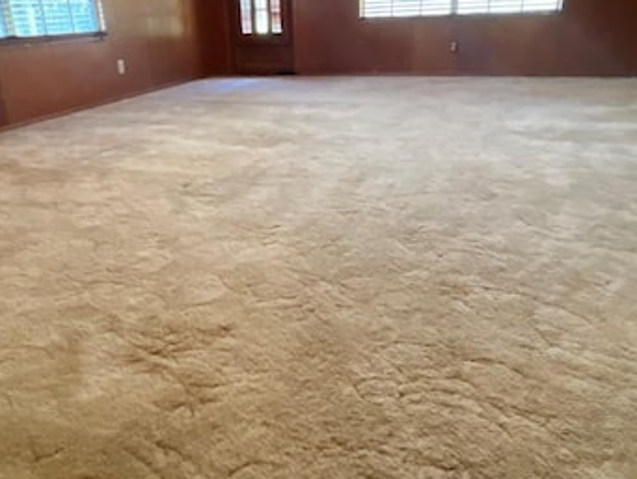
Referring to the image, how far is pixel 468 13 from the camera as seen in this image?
5.23 m

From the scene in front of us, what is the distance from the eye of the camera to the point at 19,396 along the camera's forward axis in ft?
3.40

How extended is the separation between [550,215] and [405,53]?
4.19 meters

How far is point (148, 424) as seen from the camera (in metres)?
0.98

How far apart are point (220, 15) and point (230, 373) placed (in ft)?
19.3

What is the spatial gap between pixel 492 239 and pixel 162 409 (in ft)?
4.08

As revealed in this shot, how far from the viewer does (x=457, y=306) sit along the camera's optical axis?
1381 millimetres

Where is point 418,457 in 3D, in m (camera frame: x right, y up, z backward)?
(0.17, -0.39, -0.94)

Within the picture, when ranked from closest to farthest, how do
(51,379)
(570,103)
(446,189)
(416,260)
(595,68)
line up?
(51,379) < (416,260) < (446,189) < (570,103) < (595,68)

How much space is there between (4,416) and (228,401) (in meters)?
0.47

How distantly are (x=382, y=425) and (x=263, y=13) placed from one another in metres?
5.89

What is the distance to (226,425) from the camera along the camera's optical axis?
0.98 meters

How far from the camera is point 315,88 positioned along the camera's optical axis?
496 centimetres

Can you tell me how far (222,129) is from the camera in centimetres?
336

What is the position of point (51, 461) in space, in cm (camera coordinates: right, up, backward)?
(-50, -41, -89)

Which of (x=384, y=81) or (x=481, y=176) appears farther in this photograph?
(x=384, y=81)

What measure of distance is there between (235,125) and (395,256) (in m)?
2.22

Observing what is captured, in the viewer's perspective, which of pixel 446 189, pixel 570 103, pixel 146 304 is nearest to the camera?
pixel 146 304

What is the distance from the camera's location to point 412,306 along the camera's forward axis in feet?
4.51

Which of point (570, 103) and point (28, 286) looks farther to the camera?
point (570, 103)

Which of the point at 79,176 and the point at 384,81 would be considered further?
the point at 384,81

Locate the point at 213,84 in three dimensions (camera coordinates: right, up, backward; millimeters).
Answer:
(-1277, 1867, -5500)

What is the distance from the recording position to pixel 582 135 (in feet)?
10.1
